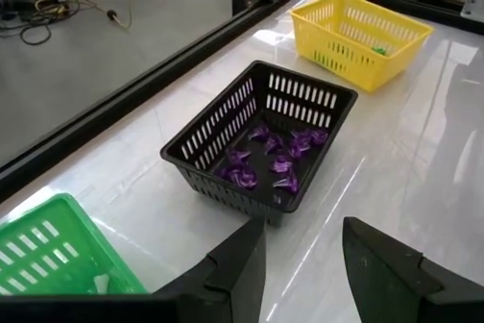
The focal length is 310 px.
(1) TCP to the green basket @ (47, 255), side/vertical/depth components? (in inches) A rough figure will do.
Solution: 7 inches left; 3 inches down; 3 inches forward.
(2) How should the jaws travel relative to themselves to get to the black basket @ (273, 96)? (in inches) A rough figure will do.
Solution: 1 inch left; 1 inch up; 10 inches forward.
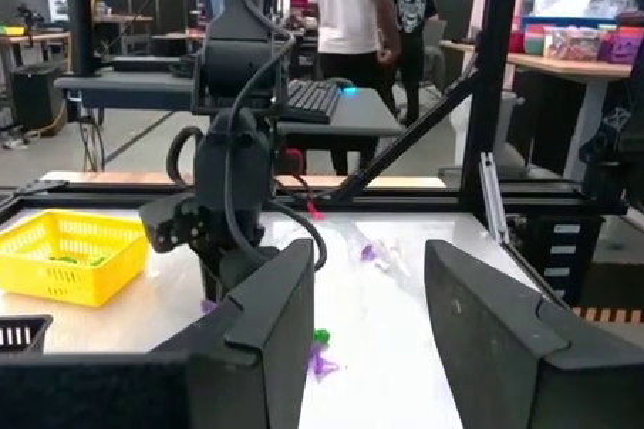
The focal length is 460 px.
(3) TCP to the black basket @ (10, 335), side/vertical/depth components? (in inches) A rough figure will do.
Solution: 11 inches left; 8 inches down; 8 inches forward.
